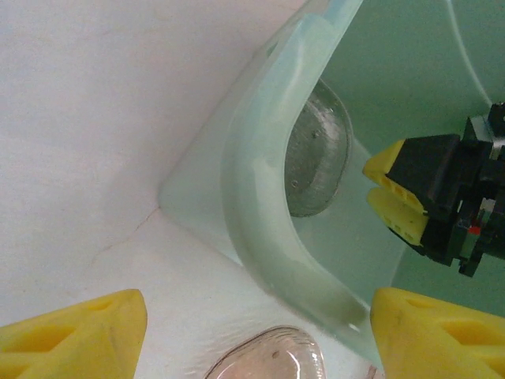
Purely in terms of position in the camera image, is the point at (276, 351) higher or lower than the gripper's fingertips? Lower
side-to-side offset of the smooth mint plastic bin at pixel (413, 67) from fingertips 13.8 centimeters right
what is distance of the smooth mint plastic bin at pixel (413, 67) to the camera About 27.0 centimeters
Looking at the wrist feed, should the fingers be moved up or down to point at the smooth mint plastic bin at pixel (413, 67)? Up
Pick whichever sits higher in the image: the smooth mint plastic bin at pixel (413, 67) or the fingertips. The smooth mint plastic bin at pixel (413, 67)
